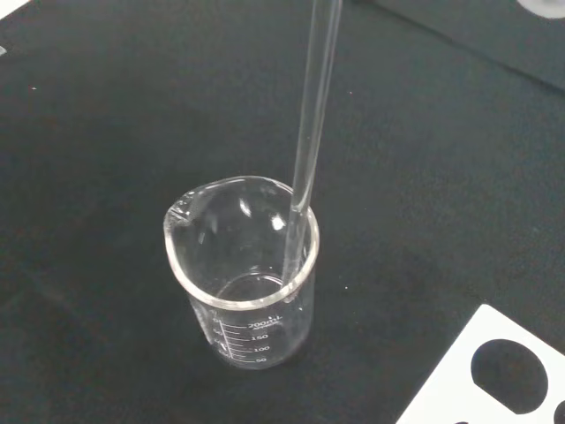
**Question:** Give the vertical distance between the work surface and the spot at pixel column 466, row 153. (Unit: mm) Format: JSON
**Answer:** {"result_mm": 0}

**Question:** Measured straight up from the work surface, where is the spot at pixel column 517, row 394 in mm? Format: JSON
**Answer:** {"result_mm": 84}

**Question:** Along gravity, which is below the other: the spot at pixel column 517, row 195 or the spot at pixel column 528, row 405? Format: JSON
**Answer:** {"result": "spot at pixel column 517, row 195"}

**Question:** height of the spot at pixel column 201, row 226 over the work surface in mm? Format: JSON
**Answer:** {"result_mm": 80}

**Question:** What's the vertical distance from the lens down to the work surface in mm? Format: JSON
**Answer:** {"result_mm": 302}

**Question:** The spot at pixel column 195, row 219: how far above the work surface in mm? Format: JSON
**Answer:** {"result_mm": 86}

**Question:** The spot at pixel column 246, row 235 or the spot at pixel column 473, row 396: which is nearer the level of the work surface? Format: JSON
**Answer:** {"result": "spot at pixel column 246, row 235"}

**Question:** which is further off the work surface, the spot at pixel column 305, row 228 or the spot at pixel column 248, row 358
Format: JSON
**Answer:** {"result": "spot at pixel column 305, row 228"}

